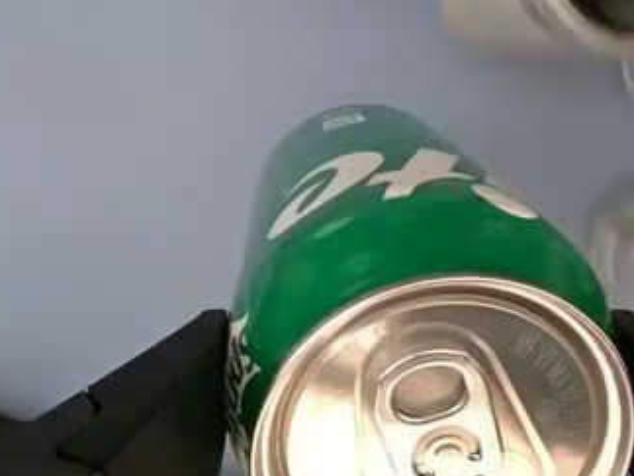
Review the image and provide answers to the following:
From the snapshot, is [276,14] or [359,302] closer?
[359,302]

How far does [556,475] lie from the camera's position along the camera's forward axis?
0.085 metres

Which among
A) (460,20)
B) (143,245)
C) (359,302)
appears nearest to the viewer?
(359,302)

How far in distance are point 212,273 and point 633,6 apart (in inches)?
9.67

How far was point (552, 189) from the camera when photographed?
32.2cm

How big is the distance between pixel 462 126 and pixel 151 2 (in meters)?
0.160

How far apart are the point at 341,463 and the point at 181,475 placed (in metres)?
0.021

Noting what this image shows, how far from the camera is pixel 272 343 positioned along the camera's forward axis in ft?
0.286

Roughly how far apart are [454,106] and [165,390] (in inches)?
10.29

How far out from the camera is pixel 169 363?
8.6cm

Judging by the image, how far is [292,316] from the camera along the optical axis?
3.38 inches

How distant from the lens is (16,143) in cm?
32.0

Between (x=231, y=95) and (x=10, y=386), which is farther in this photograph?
(x=10, y=386)

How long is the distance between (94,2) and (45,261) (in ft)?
0.438

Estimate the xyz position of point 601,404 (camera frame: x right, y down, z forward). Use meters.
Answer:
(0.038, 0.022, 0.083)

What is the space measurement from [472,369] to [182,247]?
0.881 ft

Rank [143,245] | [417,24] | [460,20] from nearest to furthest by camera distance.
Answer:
1. [460,20]
2. [417,24]
3. [143,245]

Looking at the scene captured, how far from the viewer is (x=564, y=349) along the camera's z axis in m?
0.081

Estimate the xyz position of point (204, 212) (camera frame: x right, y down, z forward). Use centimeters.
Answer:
(-5.7, -1.3, 33.0)

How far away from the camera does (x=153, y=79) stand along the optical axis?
30.9 centimetres

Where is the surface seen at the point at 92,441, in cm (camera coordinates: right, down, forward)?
(-2.2, 2.0, 6.5)

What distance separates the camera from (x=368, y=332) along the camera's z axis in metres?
0.081

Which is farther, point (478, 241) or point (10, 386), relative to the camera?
point (10, 386)
